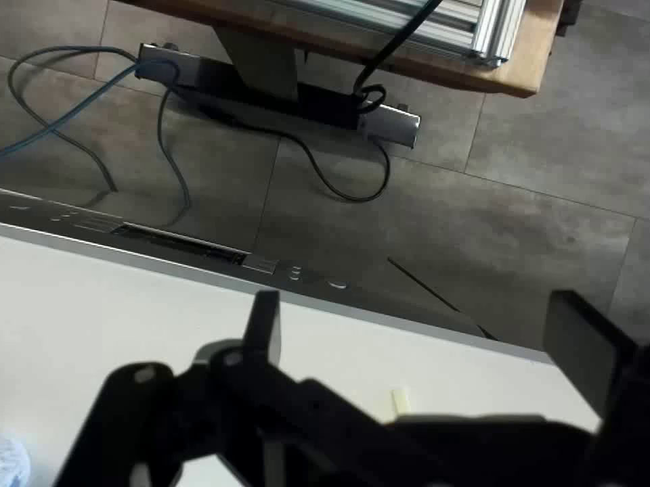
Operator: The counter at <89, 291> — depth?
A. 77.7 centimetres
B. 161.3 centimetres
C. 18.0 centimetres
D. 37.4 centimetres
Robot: D.
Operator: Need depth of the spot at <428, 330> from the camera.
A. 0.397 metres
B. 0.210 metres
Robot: A.
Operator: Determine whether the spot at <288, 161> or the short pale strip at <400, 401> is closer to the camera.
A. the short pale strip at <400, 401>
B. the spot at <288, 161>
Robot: A.
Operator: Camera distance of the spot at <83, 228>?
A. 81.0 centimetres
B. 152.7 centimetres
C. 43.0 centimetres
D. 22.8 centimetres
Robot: C.
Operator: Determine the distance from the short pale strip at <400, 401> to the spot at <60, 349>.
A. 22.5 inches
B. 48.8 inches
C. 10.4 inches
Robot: C.
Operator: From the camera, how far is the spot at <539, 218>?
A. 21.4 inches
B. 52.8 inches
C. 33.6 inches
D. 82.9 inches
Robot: B.
